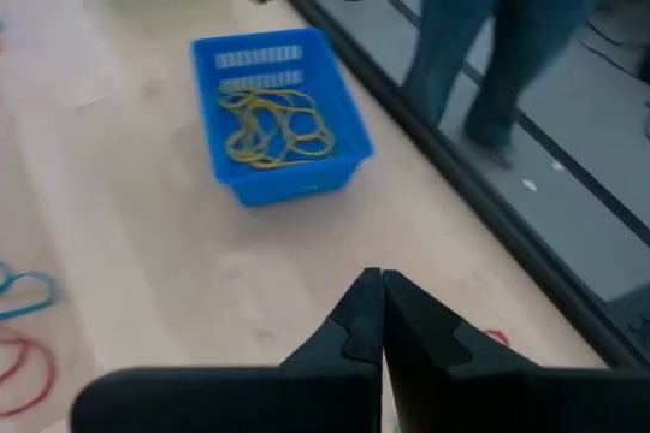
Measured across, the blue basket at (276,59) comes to 11.5 cm.
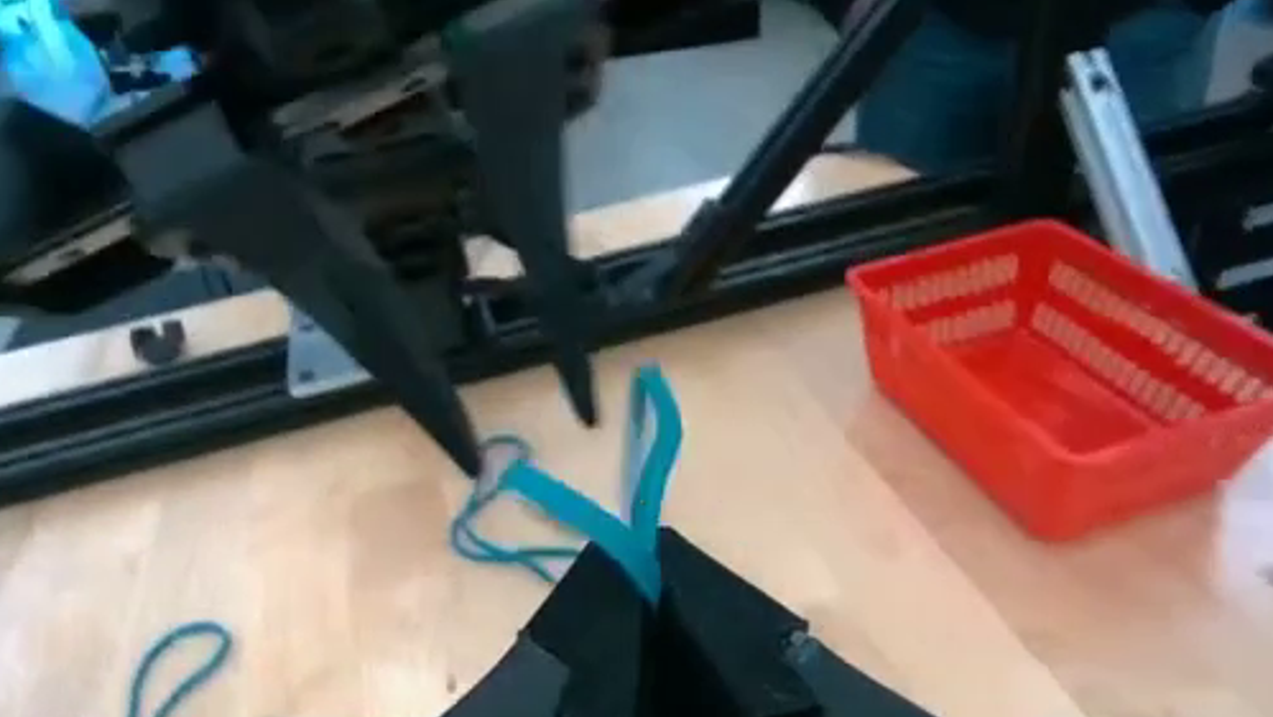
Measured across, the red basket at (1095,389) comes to 16.3 cm.
